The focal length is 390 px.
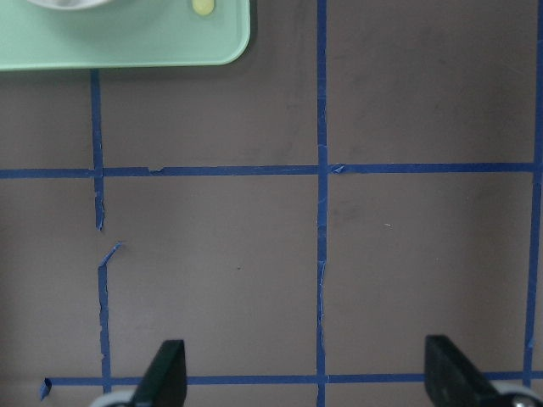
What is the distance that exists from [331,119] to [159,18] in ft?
0.690

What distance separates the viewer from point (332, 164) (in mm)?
433

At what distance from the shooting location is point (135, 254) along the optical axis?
437 mm

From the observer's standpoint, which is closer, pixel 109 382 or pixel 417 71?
pixel 417 71

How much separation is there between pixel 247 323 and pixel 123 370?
0.153 meters

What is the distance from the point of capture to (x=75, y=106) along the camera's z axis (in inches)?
16.56

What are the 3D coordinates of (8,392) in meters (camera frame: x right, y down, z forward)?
(-0.304, 0.216, 0.450)

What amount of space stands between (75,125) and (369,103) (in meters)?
0.317

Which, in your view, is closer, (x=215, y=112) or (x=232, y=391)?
(x=215, y=112)

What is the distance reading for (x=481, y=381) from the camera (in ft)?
0.369

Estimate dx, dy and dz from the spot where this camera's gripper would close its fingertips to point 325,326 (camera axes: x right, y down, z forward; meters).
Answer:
(0.048, 0.081, 0.290)

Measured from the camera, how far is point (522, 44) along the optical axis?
422mm

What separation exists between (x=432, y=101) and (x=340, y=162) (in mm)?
119

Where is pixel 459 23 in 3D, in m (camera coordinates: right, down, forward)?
(0.200, -0.194, 0.419)

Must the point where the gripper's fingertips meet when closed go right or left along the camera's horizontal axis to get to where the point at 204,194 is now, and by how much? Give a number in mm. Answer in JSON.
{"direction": "left", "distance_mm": 88}

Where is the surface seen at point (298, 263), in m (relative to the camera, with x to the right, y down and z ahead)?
(0.029, 0.066, 0.443)

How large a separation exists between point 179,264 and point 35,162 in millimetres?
191

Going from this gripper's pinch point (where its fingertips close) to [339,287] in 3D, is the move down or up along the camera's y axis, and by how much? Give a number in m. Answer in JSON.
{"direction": "down", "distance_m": 0.035}

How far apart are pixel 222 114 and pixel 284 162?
0.085 meters

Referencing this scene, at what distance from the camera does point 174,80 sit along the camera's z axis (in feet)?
1.380

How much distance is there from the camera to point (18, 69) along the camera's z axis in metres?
0.408

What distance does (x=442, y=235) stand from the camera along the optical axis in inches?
17.40

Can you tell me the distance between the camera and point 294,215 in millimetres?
438

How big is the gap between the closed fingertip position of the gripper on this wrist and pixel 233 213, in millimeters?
285

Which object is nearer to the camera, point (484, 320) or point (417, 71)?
point (417, 71)
